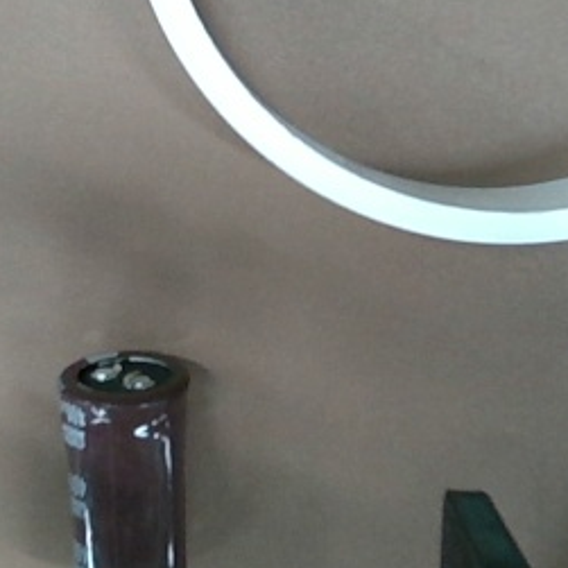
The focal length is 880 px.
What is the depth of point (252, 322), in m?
0.210
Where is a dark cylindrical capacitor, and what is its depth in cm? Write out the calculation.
Pixel: (123, 399)
Opposite edges: (72, 500), (185, 499)
Size in pixels = sqrt((185 - 72)^2 + (500 - 499)^2) = 113 px
Physical size: about 2.5 cm
Depth = focal length * physical size / size in pixels = 880 * 2.5 / 113 = 19.5 cm
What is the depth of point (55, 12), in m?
0.196
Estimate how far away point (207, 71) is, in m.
0.174
